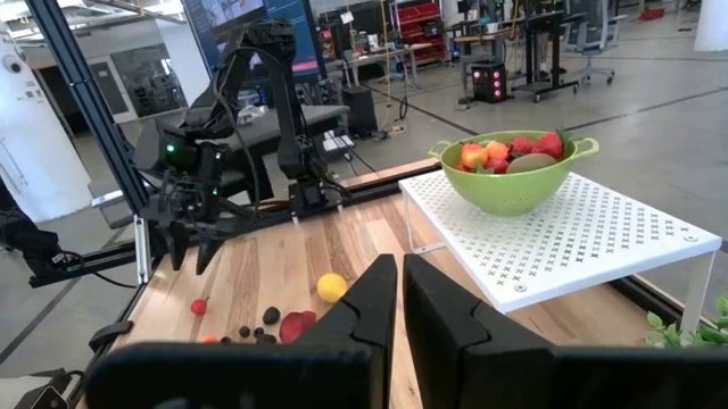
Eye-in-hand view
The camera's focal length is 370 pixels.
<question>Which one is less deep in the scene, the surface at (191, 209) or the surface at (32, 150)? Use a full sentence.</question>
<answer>Out of the surface at (191, 209) and the surface at (32, 150), closest to the camera is the surface at (191, 209).</answer>
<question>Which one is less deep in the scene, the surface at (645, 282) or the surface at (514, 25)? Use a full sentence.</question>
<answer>Out of the surface at (645, 282) and the surface at (514, 25), closest to the camera is the surface at (645, 282).</answer>
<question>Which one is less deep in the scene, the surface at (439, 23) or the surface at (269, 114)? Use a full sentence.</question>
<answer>Out of the surface at (439, 23) and the surface at (269, 114), closest to the camera is the surface at (269, 114).</answer>
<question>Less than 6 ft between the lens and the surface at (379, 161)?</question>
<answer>no</answer>
